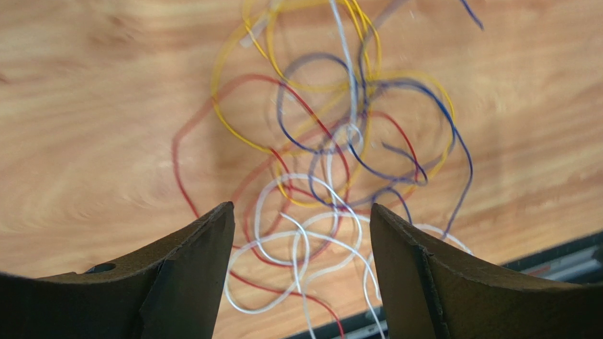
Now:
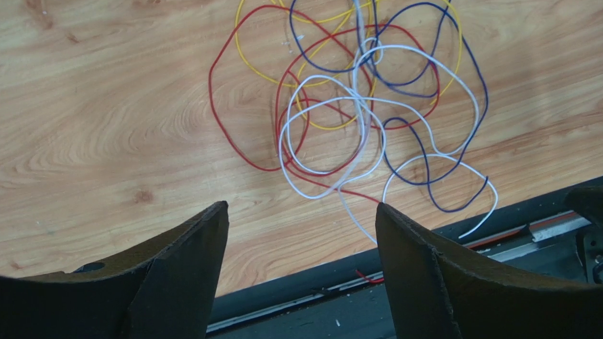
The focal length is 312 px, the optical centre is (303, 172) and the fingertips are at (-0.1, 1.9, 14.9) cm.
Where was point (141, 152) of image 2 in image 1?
[93, 219]
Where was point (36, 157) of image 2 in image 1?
out of view
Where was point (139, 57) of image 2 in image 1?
[95, 106]
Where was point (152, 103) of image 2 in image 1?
[110, 162]
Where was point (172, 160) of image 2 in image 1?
[132, 228]
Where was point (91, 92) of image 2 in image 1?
[26, 146]
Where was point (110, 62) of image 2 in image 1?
[55, 111]
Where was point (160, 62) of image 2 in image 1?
[123, 114]
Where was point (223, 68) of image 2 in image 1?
[201, 126]
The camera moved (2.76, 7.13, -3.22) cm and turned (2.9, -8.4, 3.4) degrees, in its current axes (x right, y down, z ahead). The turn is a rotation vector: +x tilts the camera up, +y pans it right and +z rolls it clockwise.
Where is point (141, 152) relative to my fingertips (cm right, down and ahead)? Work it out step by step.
Same point in image 1: (93, 219)
Lens distortion: small
Without the rotation = (93, 219) rotated by (-2.9, 8.4, -3.4) degrees = (156, 241)
Disparity in y = 241 - 152 = 89 px
Pixels from centre = 241 - 172 = 69 px
Depth = (focal length * move down - pixels from centre * move ahead) / disparity = (312 * 7.13 - 69 * (-3.22)) / 89 = (2224.56 - (-222.18)) / 89 = 2446.74 / 89 = 27.5 cm
Right of the camera = (x - centre x) * depth / focal length = (141 - 303) * 27.5 / 312 = -14.3 cm
Down from the camera = (y - centre y) * depth / focal length = (152 - 172) * 27.5 / 312 = -1.8 cm
Offset = (right, down, depth) - fingertips = (-14.3, -1.8, 27.5) - (-0.1, 1.9, 14.9) = (-14.2, -3.7, 12.6) cm
Between the fingers? no
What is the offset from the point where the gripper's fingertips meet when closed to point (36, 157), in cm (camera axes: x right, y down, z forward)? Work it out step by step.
Same point in image 1: out of view, so can't triangulate
Depth ≈ 26.4 cm
Right of the camera ≈ -22.9 cm
Down from the camera ≈ -1.3 cm
Offset = (right, down, depth) - fingertips = (-22.9, -1.3, 26.4) - (-0.1, 1.9, 14.9) = (-22.8, -3.2, 11.5) cm
Between the fingers? no
